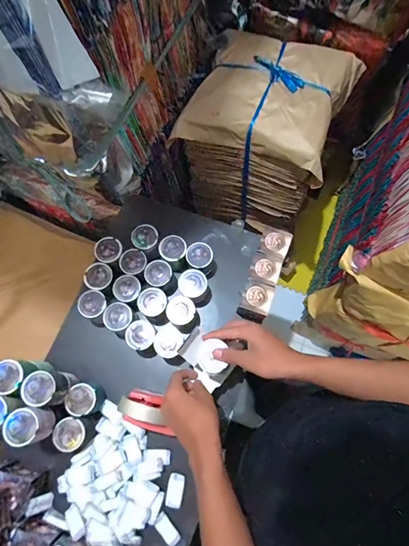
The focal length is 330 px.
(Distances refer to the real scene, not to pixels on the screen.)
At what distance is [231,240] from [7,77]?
491 mm

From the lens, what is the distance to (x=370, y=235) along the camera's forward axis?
0.780 metres

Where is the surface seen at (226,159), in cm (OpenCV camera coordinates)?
(6.2, -31.9, 92.1)

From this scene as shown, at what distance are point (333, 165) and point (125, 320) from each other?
3.698 ft

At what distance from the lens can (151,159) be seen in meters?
0.866

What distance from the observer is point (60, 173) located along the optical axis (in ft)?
2.284

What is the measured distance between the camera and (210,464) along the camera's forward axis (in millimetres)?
437

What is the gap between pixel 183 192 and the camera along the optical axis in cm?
113.1

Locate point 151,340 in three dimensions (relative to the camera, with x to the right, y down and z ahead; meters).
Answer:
(-0.102, 0.129, 0.626)

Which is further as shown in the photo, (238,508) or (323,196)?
(323,196)

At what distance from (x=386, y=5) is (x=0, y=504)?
130.2cm

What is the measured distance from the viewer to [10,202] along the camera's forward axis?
3.076ft

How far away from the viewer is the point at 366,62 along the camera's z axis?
960mm

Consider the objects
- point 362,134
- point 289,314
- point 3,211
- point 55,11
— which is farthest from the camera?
point 289,314

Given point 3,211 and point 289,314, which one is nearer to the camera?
point 3,211

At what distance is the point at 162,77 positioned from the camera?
31.57 inches

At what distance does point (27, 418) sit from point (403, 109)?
3.768 feet

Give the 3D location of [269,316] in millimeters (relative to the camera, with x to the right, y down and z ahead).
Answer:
(293, 197, 1469)

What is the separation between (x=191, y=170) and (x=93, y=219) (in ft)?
1.114

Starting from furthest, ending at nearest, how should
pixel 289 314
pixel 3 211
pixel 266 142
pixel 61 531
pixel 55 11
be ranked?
pixel 289 314 → pixel 3 211 → pixel 266 142 → pixel 61 531 → pixel 55 11

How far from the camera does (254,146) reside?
838 millimetres

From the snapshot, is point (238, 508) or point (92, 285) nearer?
point (238, 508)

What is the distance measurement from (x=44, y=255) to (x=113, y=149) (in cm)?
36.5
